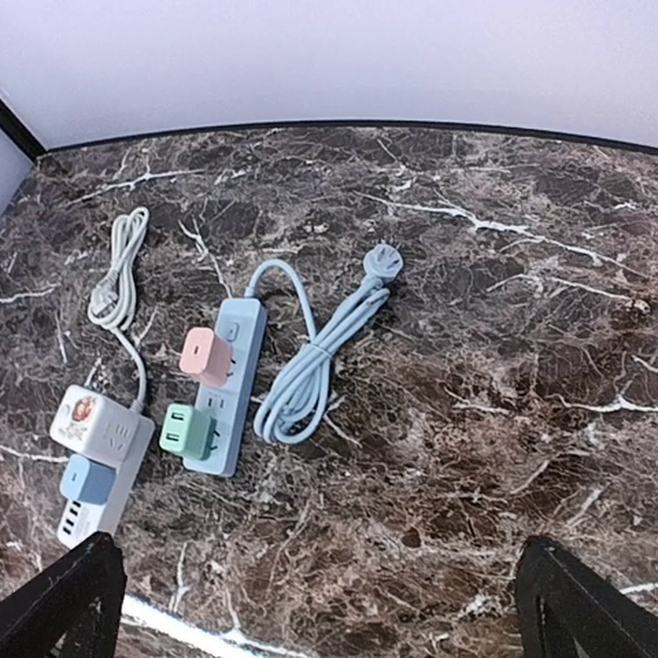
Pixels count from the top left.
**what's the side-to-side gap from the fingers to the pink plug located at (209, 355)
(Unit: centimeters) Leave out the unit. Positive means left.**
9.7

**how far do I still have to push forward to be even with the pink plug located at (209, 355)
(Unit: centimeters) Leave out the unit.**
28.5

**Along the tool's pointing axis, how far past the tip is the green plug located at (187, 429) in centimeters? Leave out the unit.**
23.4

**The green plug located at (187, 429): left or right of the hand?**
left

